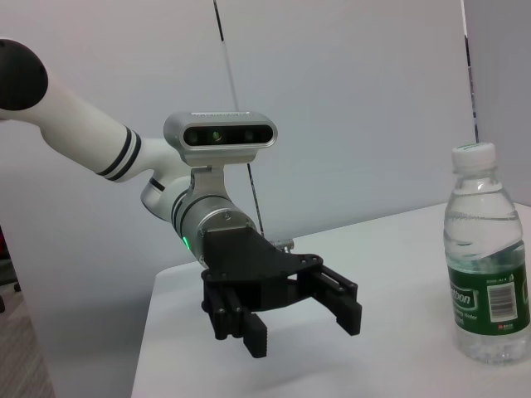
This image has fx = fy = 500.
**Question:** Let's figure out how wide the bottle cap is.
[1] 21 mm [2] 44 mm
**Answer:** 1

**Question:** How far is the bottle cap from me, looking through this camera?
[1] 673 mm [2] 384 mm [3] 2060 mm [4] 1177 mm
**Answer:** 2

